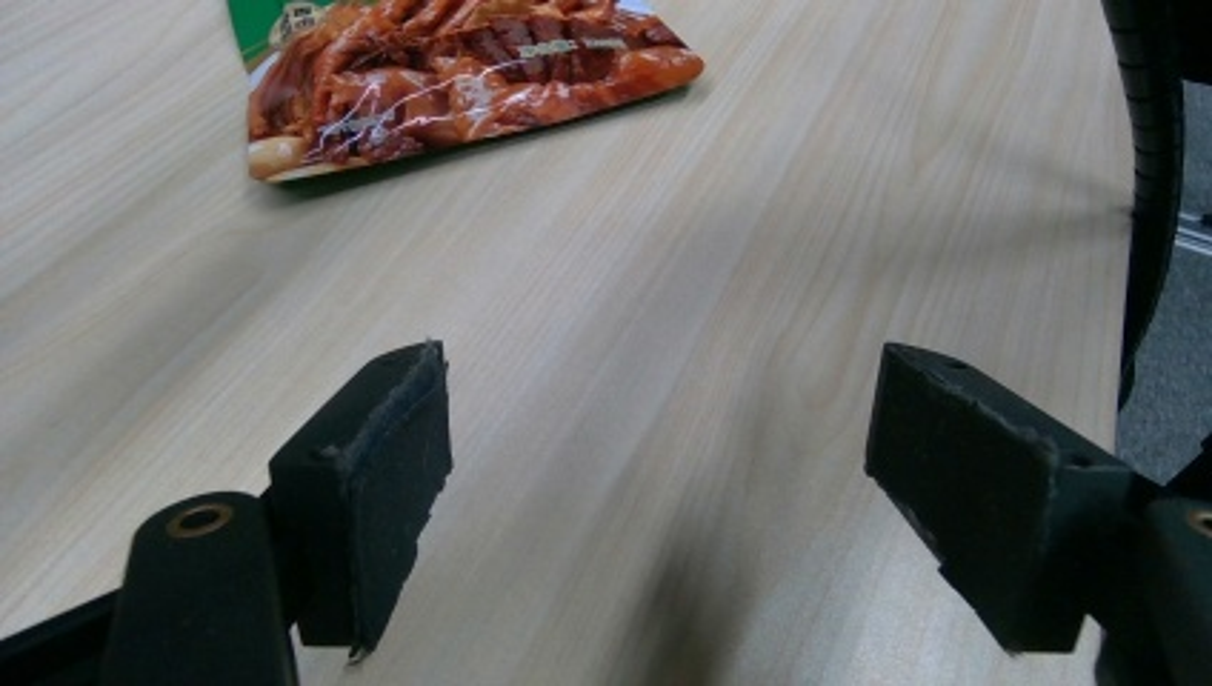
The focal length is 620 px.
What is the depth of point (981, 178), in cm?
20.7
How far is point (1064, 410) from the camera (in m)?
0.16
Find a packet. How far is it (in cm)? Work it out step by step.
Location: (390, 78)
Edge pixels: (250, 91), (658, 91)
Apparent span = 658 - 250 = 408 px
Actual span: about 15.2 cm
Distance = focal length * actual span / apparent span = 620 * 15.2 / 408 = 23.1 cm
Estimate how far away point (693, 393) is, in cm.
16.3
